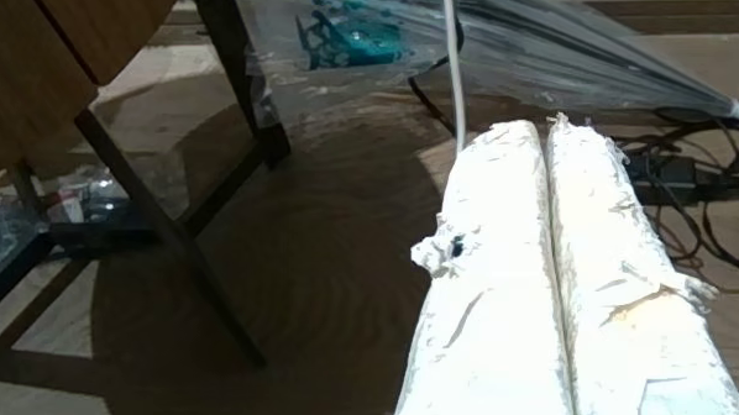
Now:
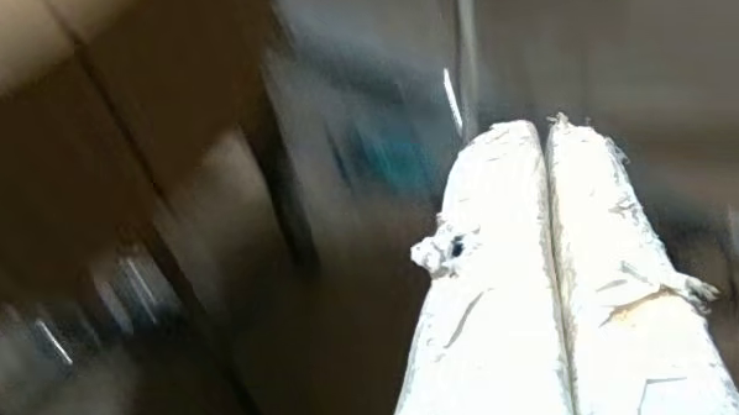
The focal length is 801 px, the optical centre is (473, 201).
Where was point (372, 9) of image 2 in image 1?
out of view
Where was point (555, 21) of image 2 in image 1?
out of view
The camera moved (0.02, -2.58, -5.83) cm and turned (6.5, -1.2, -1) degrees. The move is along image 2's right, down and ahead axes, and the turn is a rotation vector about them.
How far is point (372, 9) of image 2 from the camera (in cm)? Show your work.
In image 1: out of view, so can't triangulate
Depth ≈ 81.7 cm
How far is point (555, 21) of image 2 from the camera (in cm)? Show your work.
In image 1: out of view, so can't triangulate
Depth ≈ 81.8 cm
